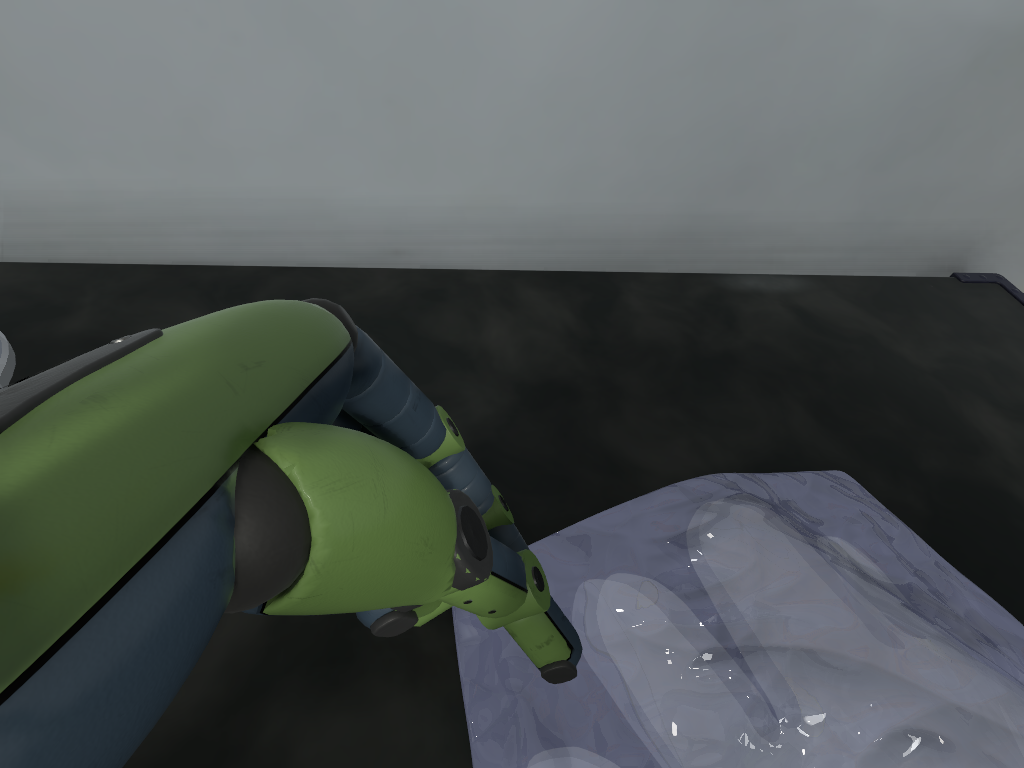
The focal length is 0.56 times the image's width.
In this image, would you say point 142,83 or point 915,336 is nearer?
point 142,83

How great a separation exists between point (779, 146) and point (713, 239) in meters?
0.068

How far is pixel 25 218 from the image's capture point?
306 millimetres

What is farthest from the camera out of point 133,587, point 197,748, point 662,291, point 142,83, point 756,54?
point 662,291

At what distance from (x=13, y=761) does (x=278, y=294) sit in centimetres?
28.9

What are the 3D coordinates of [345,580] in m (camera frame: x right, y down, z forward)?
(-0.024, 0.028, 0.085)

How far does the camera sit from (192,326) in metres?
0.093

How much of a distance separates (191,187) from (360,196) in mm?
86

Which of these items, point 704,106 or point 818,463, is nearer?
point 818,463

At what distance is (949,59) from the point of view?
13.12 inches

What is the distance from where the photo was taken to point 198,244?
334 millimetres

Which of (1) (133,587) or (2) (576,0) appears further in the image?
(2) (576,0)

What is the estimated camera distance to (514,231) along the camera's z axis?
365 millimetres

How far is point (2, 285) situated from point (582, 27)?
1.010 feet

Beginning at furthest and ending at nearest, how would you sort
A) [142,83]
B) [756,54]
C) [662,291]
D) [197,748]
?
1. [662,291]
2. [756,54]
3. [142,83]
4. [197,748]

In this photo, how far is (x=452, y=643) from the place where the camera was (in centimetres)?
20.3

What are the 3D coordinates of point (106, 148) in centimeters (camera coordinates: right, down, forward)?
(-19.8, -11.5, 28.8)

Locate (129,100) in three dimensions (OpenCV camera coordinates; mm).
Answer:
(-178, -132, 274)

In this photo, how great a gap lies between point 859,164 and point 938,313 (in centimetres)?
11.6

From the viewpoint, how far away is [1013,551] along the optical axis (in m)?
0.268

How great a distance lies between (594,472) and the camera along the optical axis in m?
0.263

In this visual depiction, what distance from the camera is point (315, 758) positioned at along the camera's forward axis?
175 mm

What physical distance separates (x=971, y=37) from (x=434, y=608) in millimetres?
410
